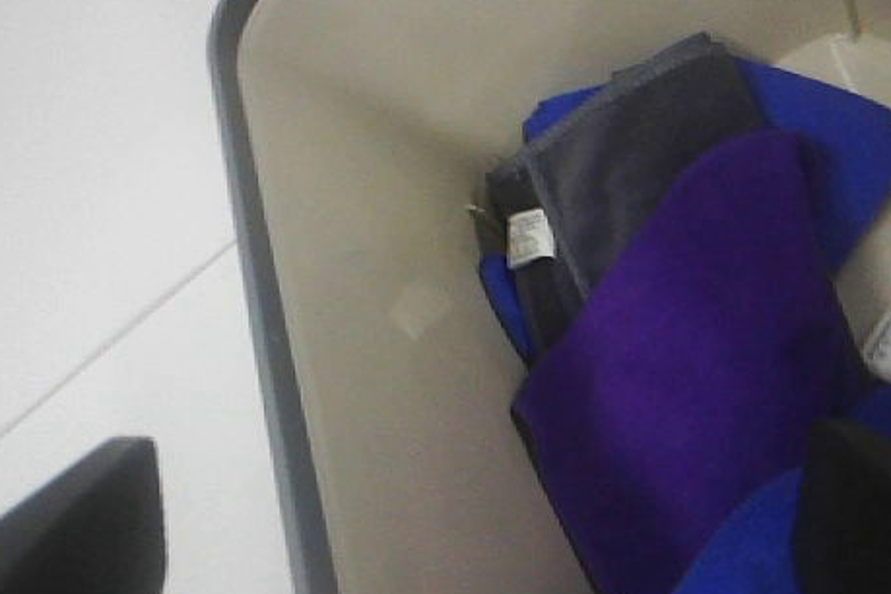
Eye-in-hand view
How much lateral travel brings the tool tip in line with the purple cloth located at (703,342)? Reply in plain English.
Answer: I'd say 8.9 centimeters right.
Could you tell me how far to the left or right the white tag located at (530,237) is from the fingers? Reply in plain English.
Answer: About 3.3 centimeters right.
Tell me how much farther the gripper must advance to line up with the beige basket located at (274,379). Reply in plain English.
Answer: Estimated 12.8 centimeters.
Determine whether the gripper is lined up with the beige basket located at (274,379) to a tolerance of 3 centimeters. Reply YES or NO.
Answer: NO
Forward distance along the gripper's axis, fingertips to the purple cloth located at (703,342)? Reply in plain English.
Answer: Looks like 21.4 centimeters.
